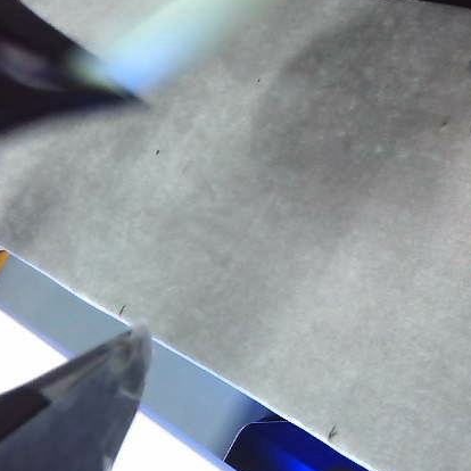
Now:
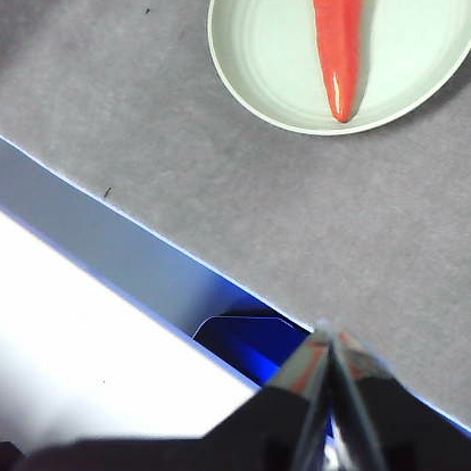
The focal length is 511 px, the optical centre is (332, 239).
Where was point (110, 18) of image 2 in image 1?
[128, 161]
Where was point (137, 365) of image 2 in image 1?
[144, 470]
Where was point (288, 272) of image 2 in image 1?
[277, 369]
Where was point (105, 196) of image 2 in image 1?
[120, 313]
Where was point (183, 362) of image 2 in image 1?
[185, 464]
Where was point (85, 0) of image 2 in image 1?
[108, 149]
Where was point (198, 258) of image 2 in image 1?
[198, 363]
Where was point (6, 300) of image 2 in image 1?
hidden
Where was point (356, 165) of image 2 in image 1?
[333, 265]
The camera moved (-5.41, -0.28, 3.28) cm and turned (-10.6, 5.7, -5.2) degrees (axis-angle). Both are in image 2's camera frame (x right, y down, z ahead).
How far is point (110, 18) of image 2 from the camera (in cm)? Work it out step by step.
In image 1: (128, 161)
Lens distortion: small
With the camera's turn undone = (128, 161) rotated by (10.6, -5.7, 5.2) degrees = (67, 31)
Parallax in x = 67 - 110 = -43 px
Pixels from centre = 67 - 332 = -265 px
Depth = (focal length · move right - pixels from centre · move ahead) / parallax = (511 · (-5.41) - (-265) · 3.28) / (-43) = (-2764.51 - (-869.2)) / (-43) = -1895.31 / (-43) = 44.1 cm
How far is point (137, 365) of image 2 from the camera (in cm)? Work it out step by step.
In image 1: (144, 470)
Lens distortion: small
With the camera's turn undone = (144, 470) rotated by (10.6, -5.7, 5.2) degrees = (82, 352)
Parallax in x = 82 - 137 = -55 px
Pixels from centre = 82 - 332 = -250 px
Depth = (focal length · move right - pixels from centre · move ahead) / parallax = (511 · (-5.41) - (-250) · 3.28) / (-55) = (-2764.51 - (-820)) / (-55) = -1944.51 / (-55) = 35.4 cm
